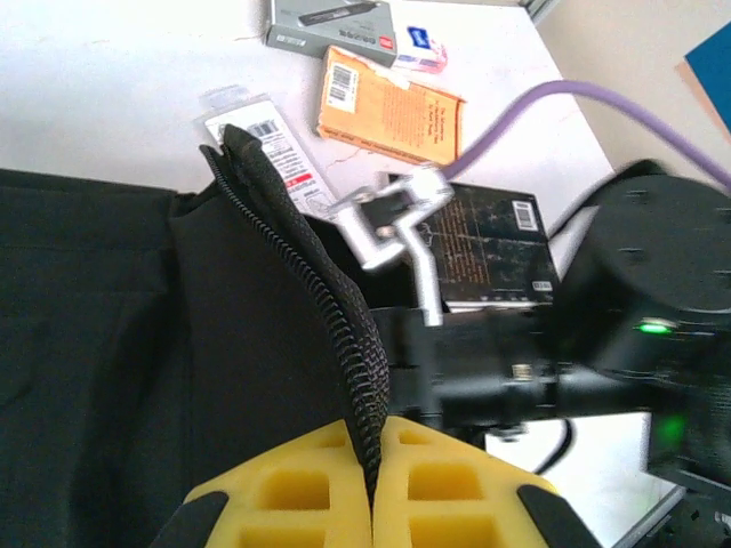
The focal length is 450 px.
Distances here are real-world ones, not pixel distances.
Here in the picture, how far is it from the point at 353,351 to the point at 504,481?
0.111 feet

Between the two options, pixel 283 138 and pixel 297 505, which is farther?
pixel 283 138

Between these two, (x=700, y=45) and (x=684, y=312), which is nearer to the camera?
(x=684, y=312)

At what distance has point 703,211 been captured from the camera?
14.8 centimetres

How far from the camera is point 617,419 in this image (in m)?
0.51

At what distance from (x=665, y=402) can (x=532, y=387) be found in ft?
0.17

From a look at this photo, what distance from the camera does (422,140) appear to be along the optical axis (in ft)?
1.68

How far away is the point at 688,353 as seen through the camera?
15.2cm

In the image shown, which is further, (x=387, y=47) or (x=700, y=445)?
(x=387, y=47)

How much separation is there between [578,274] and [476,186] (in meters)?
0.40

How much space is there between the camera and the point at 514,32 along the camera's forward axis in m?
0.70

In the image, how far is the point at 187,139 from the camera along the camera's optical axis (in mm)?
417

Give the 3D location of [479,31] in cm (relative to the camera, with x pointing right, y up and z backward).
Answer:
(16.7, 35.7, -66.3)

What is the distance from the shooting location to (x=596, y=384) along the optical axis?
0.19 meters

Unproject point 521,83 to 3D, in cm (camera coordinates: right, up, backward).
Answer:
(22.8, 27.7, -65.8)

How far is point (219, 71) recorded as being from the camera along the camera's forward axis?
45.7 cm

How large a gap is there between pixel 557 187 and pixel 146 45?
0.52m

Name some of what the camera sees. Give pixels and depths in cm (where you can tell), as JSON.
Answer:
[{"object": "strip packet", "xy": [268, 143]}, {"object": "pencil case", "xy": [263, 297]}, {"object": "table", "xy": [103, 91], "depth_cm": 40.1}, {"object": "eraser", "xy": [423, 48], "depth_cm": 55.7}, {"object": "black book", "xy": [491, 246], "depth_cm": 50.6}]
